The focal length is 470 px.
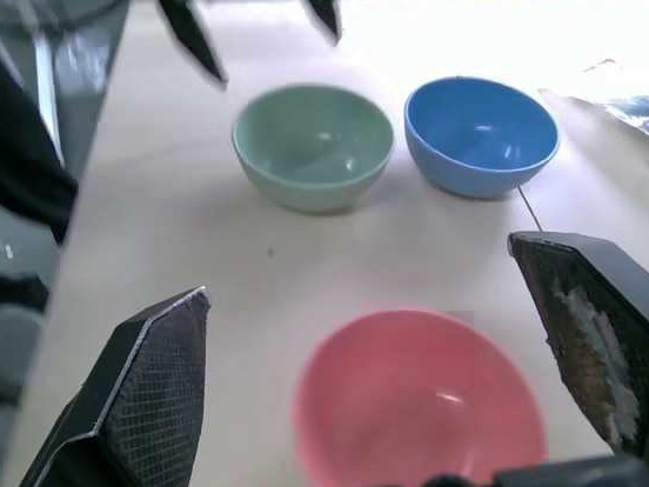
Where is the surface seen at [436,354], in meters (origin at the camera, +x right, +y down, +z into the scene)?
(0.068, 0.067, 0.280)

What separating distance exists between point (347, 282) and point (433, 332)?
8.0 centimetres

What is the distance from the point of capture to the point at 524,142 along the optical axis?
0.43 metres

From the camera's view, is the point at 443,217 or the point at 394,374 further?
the point at 443,217

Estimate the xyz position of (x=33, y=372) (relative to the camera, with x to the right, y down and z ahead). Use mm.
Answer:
(-189, 84, 293)

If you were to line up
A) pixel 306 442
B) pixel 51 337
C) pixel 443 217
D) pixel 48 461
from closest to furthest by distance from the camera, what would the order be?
pixel 48 461 → pixel 306 442 → pixel 51 337 → pixel 443 217

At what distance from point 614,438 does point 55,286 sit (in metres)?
0.36

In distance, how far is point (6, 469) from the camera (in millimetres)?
256

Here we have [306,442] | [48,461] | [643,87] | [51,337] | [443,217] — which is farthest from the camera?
[643,87]

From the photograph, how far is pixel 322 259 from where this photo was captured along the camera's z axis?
14.01 inches

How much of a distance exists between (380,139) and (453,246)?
11.0 centimetres

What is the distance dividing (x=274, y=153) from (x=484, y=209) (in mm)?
190

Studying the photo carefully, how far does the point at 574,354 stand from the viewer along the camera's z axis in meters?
0.08

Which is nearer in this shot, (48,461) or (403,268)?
(48,461)

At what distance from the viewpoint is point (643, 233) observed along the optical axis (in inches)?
15.50

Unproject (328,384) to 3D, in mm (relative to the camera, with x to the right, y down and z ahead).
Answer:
(2, 80, 260)

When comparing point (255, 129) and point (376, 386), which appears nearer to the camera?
point (376, 386)

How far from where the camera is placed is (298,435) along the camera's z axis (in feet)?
0.78

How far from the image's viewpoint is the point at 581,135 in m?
0.48

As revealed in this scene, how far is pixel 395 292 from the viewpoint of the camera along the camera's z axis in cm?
33.9

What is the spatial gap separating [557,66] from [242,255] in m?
0.47

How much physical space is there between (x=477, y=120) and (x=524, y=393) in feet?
0.92

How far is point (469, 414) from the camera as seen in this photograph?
265mm
